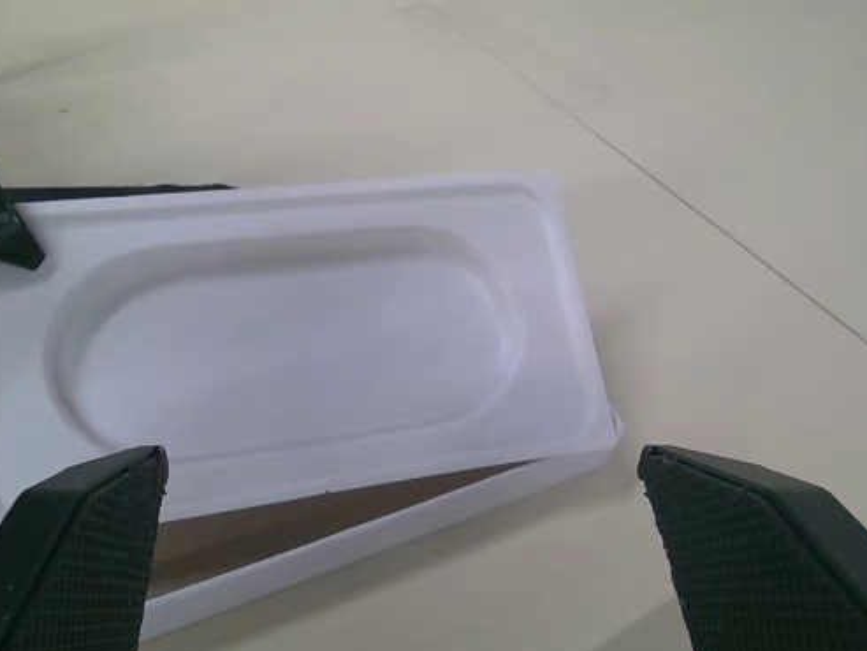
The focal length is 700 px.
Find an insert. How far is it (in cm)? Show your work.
Location: (301, 352)
Opposite edges: (262, 190), (295, 500)
Span in pixels = sqrt((295 - 262)^2 + (500 - 190)^2) = 312 px
Physical span ≈ 7.8 cm
Depth = focal length * physical span / span in pixels = 700 * 7.8 / 312 = 17.5 cm
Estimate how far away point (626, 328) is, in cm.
23.8
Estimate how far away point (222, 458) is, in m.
0.17
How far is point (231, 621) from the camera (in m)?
0.17
